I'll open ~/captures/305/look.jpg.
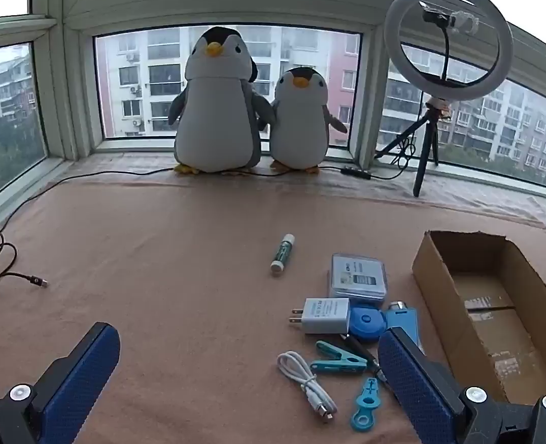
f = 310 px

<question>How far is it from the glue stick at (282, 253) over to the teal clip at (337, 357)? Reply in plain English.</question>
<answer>I get 15.9 cm.</answer>
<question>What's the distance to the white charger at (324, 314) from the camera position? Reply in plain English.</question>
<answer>30.4 cm.</answer>
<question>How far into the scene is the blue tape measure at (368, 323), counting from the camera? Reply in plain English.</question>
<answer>Around 31.3 cm.</answer>
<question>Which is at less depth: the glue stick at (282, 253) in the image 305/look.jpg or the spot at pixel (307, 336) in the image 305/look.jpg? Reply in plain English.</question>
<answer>Closer: the spot at pixel (307, 336) in the image 305/look.jpg</answer>
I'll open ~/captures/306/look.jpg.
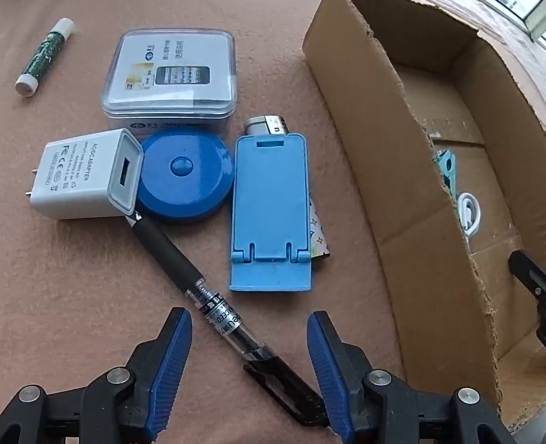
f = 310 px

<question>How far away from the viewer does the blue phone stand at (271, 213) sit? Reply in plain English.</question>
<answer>Its depth is about 14.3 cm.</answer>
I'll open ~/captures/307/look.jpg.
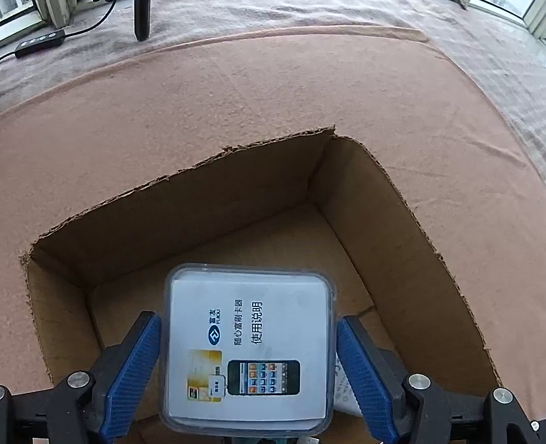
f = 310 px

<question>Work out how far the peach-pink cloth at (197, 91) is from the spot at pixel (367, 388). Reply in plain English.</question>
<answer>About 24.5 cm.</answer>
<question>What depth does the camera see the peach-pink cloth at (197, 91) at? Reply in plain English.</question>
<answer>About 24.2 cm from the camera.</answer>
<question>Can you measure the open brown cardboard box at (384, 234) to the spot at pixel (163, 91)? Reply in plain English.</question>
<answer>The distance is about 20.6 cm.</answer>
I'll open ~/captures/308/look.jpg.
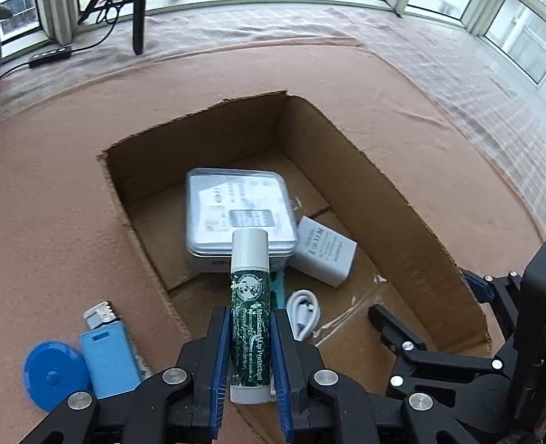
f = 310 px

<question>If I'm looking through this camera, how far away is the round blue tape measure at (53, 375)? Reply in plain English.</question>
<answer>The camera is 14.4 cm from the round blue tape measure at (53, 375).</answer>
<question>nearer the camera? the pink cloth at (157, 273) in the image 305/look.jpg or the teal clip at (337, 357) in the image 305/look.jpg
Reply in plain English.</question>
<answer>The teal clip.</answer>
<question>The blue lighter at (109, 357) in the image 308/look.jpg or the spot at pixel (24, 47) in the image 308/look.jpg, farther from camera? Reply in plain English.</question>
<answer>The spot at pixel (24, 47) in the image 308/look.jpg is more distant.</answer>
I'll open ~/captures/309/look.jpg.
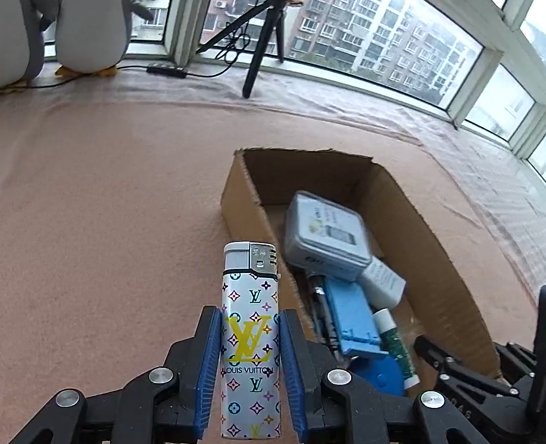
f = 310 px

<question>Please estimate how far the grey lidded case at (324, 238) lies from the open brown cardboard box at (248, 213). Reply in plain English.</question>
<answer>Approximately 6.3 cm.</answer>
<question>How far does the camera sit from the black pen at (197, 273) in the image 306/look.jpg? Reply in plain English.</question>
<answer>Maybe 13.0 cm.</answer>
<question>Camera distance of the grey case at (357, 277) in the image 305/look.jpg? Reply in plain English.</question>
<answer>Approximately 35.9 cm.</answer>
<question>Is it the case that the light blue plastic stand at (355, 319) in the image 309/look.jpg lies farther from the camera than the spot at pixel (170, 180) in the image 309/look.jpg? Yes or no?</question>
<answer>no</answer>
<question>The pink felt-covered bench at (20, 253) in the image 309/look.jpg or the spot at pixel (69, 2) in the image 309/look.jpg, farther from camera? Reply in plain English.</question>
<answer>I'd go with the spot at pixel (69, 2) in the image 309/look.jpg.</answer>
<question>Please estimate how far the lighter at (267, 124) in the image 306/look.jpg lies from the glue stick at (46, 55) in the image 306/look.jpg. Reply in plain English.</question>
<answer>15.8 cm</answer>
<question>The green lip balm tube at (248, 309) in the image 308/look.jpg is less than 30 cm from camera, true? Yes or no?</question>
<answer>yes</answer>
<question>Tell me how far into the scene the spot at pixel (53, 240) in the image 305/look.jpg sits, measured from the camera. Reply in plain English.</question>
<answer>40.4 cm from the camera.</answer>
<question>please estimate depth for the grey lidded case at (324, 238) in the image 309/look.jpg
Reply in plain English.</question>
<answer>It's about 24.0 cm away.</answer>
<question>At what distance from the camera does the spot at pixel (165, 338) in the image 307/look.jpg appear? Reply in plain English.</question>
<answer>The camera is 10.6 cm from the spot at pixel (165, 338) in the image 307/look.jpg.</answer>
